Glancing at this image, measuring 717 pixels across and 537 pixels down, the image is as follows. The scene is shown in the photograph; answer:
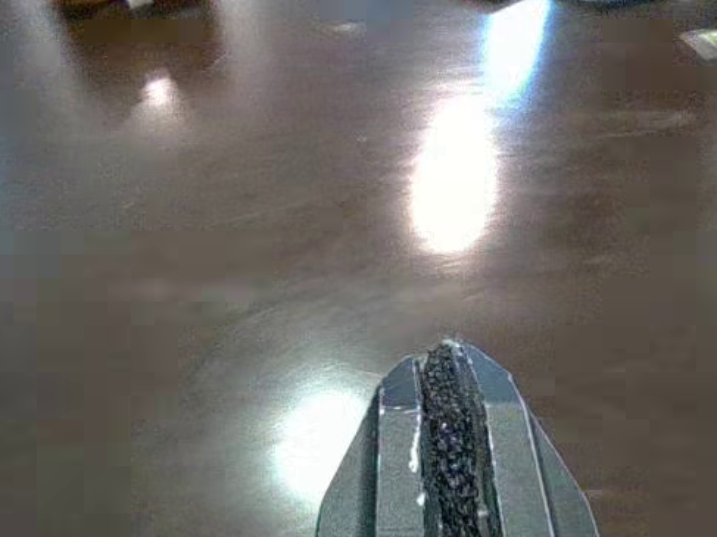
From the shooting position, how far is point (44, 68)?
1.436 ft

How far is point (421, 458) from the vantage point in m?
0.08

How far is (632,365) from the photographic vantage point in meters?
0.21

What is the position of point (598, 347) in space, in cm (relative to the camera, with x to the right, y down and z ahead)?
(8.6, 2.9, 21.5)

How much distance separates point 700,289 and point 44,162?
32.6cm

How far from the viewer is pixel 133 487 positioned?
17.8cm

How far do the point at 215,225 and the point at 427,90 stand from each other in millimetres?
180

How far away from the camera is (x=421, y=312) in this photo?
23.2cm

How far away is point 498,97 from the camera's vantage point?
0.38 m

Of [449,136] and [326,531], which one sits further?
[449,136]

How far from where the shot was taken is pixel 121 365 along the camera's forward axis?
0.710 ft

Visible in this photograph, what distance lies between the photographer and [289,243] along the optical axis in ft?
0.88

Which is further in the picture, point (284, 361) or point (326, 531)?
point (284, 361)

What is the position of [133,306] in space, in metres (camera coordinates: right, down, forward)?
(-0.089, 0.015, 0.241)

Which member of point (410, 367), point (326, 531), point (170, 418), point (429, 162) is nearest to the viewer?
point (326, 531)

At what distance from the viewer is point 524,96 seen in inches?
14.94

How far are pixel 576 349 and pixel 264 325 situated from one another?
11.5 centimetres

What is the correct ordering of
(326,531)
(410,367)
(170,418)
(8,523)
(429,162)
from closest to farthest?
1. (326,531)
2. (410,367)
3. (8,523)
4. (170,418)
5. (429,162)

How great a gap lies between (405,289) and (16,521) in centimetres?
15.1

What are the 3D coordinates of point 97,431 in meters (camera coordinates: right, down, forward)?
(-0.084, 0.053, 0.194)

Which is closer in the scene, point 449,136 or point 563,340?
point 563,340

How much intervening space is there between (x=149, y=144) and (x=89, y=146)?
3.4cm

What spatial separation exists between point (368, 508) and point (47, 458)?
15.3cm
